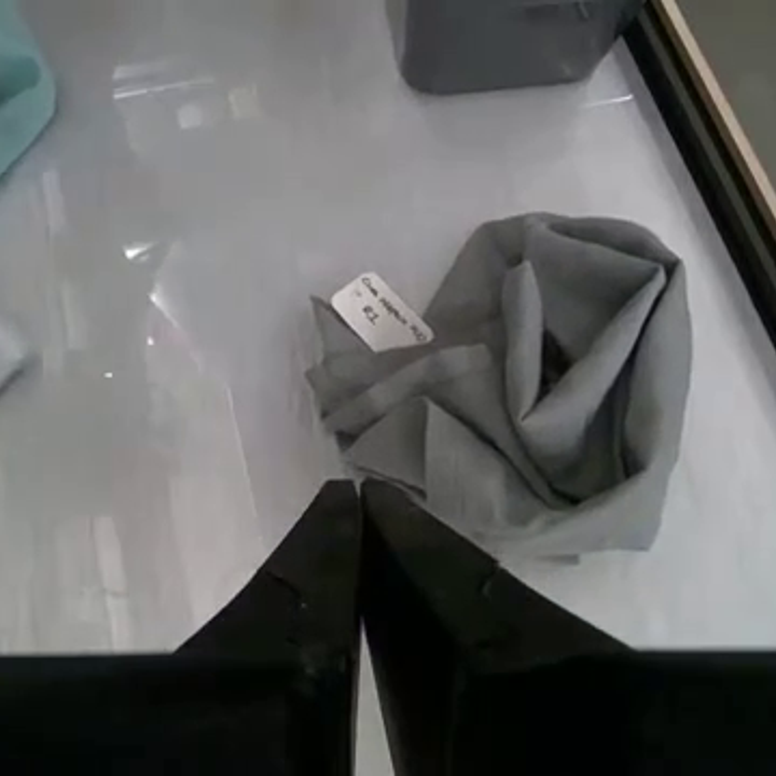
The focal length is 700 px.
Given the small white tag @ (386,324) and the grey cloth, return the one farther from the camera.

The small white tag.

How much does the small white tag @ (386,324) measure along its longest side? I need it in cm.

4.5 cm.

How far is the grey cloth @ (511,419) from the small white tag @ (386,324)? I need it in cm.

9.6 cm.

